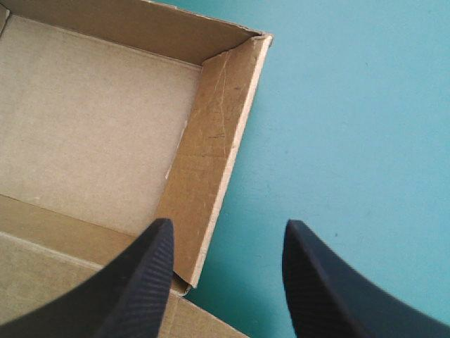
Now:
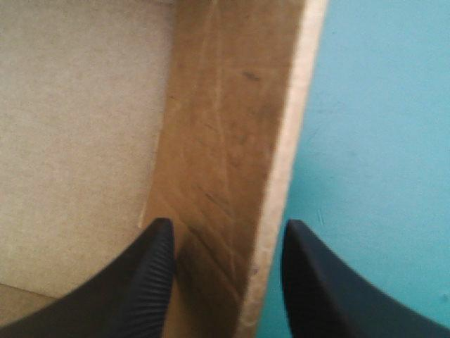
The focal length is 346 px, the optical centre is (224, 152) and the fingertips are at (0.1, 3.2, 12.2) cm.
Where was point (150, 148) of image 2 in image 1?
[178, 141]
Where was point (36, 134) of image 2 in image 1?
[115, 130]
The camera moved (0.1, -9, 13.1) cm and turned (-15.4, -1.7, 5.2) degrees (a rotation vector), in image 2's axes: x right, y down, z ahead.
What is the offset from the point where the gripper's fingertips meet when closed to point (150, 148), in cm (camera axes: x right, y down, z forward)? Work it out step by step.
In image 1: (178, 141)
Lens distortion: small
Corrected for the turn = (178, 141) rotated by (15.4, 1.7, -5.2) degrees = (181, 49)
Disparity in y = 49 - 148 = -99 px
Pixels from centre = 49 - 152 = -103 px
Depth = (focal length × move down - pixels from centre × move ahead) / disparity = (346 × (-9) - (-103) × 13.1) / (-99) = (-3114 - (-1349.3)) / (-99) = -1764.7 / (-99) = 17.8 cm
Right of the camera = (x - centre x) × depth / focal length = (150 - 224) × 17.8 / 346 = -3.8 cm
Down from the camera = (y - centre y) × depth / focal length = (148 - 152) × 17.8 / 346 = -0.2 cm
Offset = (right, down, depth) - fingertips = (-3.8, -0.2, 17.8) - (0.1, 3.2, 12.2) = (-3.9, -3.4, 5.6) cm
Between the fingers? no
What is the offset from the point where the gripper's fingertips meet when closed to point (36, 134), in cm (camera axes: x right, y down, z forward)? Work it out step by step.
In image 1: (115, 130)
Lens distortion: small
Corrected for the turn = (115, 130) rotated by (15.4, 1.7, -5.2) degrees = (115, 44)
Disparity in y = 44 - 134 = -90 px
Pixels from centre = 44 - 152 = -108 px
Depth = (focal length × move down - pixels from centre × move ahead) / disparity = (346 × (-9) - (-108) × 13.1) / (-90) = (-3114 - (-1414.8)) / (-90) = -1699.2 / (-90) = 18.9 cm
Right of the camera ≈ -10.1 cm
Down from the camera ≈ -1.0 cm
Offset = (right, down, depth) - fingertips = (-10.1, -1.0, 18.9) - (0.1, 3.2, 12.2) = (-10.2, -4.2, 6.7) cm
Between the fingers? no
